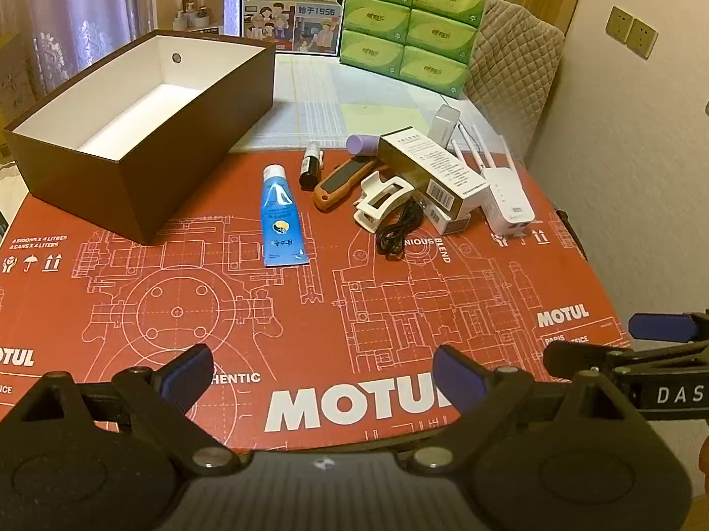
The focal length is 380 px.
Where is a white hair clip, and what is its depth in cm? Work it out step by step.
Pixel: (379, 197)
Endpoints: (362, 181), (391, 211)
Size in the image = sqrt((391 - 362)**2 + (211 - 181)**2) = 42 px
Actual size ~ 5.0 cm
Depth = focal length * actual size / size in the image = 380 * 5.0 / 42 = 45.2 cm
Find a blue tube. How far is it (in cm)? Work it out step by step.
Pixel: (280, 210)
Endpoints: (261, 218), (298, 213)
Size in the image = sqrt((298 - 261)**2 + (218 - 213)**2) = 37 px
Actual size ~ 4.3 cm
Depth = focal length * actual size / size in the image = 380 * 4.3 / 37 = 44.2 cm
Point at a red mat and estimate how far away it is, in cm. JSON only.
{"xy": [333, 311], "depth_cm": 36.2}
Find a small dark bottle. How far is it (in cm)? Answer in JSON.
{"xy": [311, 167], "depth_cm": 46.6}
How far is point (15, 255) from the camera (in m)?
0.352
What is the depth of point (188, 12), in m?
0.561
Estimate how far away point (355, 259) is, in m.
0.407
